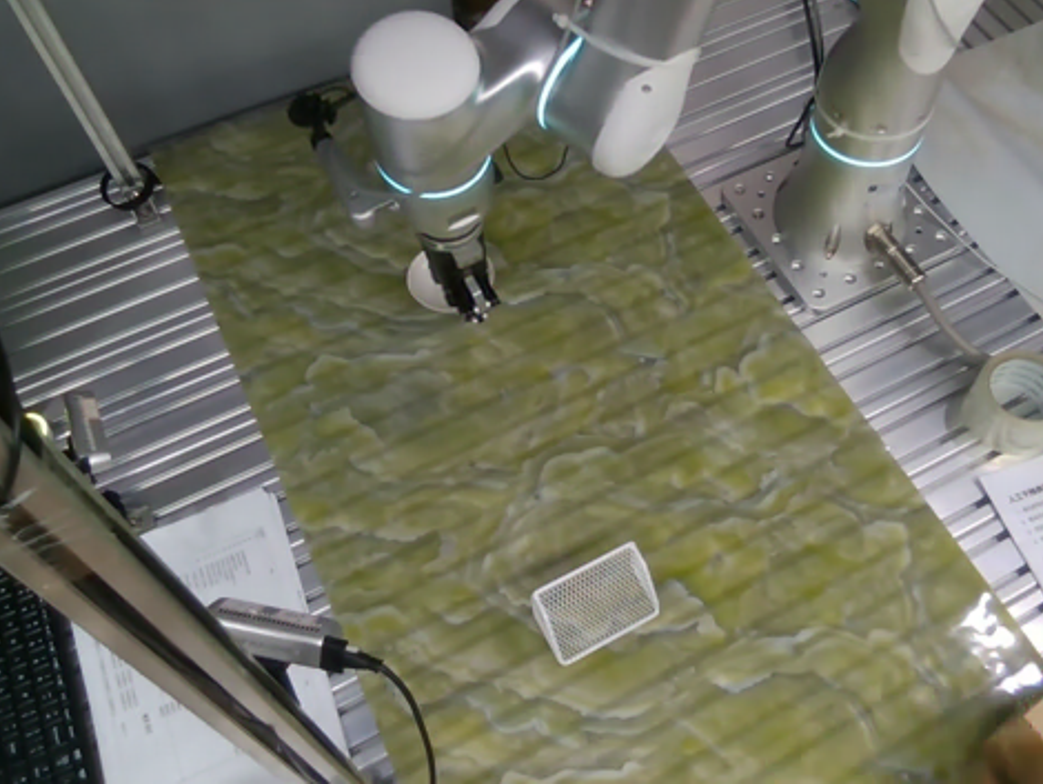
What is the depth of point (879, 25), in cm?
96.8
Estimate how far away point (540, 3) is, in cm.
81.5
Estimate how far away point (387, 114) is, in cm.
76.8
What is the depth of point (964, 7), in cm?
94.6
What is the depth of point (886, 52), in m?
0.986
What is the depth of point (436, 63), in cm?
73.3
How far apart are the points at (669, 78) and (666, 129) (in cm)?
6.2
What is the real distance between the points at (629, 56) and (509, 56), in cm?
9.4
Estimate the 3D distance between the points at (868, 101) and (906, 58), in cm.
6.6
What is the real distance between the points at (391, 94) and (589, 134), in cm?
15.9
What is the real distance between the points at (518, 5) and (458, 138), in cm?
11.5
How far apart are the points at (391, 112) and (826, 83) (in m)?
0.509
